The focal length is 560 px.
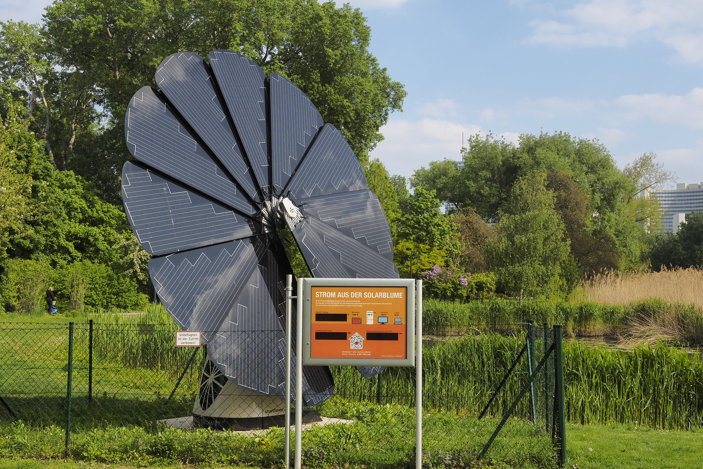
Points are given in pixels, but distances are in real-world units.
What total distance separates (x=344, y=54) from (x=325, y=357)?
27668mm

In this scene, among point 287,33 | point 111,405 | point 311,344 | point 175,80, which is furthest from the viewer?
point 287,33

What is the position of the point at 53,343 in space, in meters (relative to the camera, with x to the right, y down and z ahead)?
(-8.40, 3.06, 15.66)

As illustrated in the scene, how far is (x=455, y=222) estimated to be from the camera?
44.9 meters

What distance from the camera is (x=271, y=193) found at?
7.62m

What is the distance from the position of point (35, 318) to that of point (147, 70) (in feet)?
60.3

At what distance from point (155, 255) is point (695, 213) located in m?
58.4

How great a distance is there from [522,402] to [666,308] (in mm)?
11794

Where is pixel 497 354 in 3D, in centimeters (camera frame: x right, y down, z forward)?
(287, 236, 1094)

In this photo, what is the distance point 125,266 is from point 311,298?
94.4 ft

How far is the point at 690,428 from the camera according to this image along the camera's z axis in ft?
31.8

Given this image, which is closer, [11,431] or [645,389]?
[11,431]

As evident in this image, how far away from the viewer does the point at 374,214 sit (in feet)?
27.9

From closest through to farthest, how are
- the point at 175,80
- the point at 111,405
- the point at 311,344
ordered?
the point at 311,344, the point at 175,80, the point at 111,405

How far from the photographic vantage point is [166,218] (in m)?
6.76

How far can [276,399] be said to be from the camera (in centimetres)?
770

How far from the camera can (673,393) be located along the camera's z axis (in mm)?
10031

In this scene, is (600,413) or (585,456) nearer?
(585,456)

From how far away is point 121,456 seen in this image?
22.2ft

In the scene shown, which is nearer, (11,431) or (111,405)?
(11,431)

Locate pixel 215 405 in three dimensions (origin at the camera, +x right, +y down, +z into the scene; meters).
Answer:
(-1.85, 2.33, 7.56)

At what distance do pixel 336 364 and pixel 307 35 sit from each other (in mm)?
28615

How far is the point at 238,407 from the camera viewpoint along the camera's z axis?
24.6 feet
